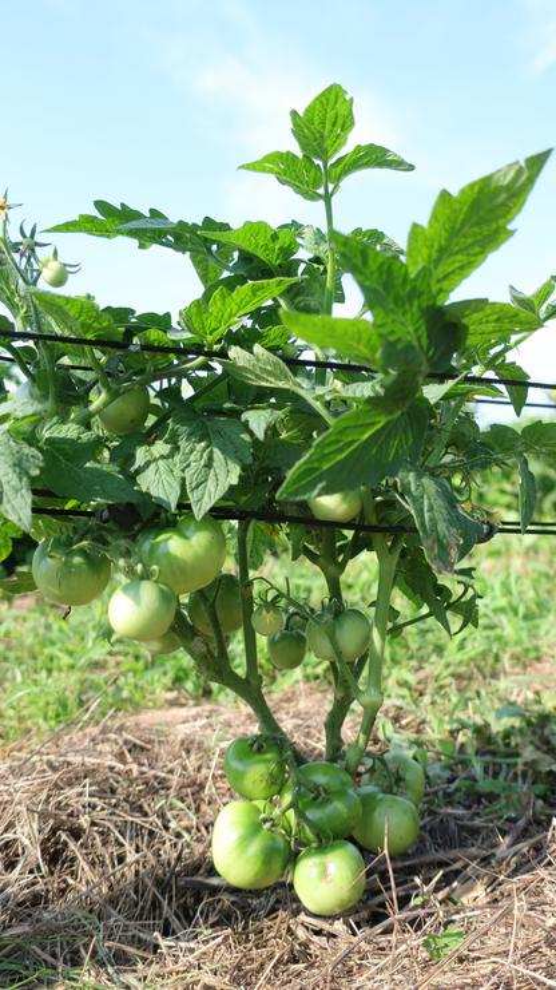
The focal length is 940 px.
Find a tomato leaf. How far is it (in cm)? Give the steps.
Location: (358, 450)
Edge pixels: (278, 494), (427, 414)
Span in pixels = sqrt((427 - 278)**2 + (494 - 414)**2) = 169 px
Actual span ~ 10.2 cm
Distance = focal length * actual span / span in pixels = 940 * 10.2 / 169 = 56.7 cm
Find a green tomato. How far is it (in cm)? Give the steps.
Location: (247, 847)
Edge pixels: (225, 806), (269, 886)
Span in pixels = sqrt((269 - 225)**2 + (886 - 806)**2) = 91 px
Actual span ~ 7.4 cm
Distance = focal length * actual span / span in pixels = 940 * 7.4 / 91 = 76.4 cm
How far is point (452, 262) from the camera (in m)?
0.556
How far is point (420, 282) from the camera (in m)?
0.541
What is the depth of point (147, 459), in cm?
66.2
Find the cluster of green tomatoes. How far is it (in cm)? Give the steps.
Location: (312, 822)
Edge pixels: (213, 832), (416, 814)
Span in pixels = sqrt((416 - 213)**2 + (832 - 814)**2) = 204 px
Actual span ~ 17.0 cm
Distance = focal length * actual span / span in pixels = 940 * 17.0 / 204 = 78.3 cm
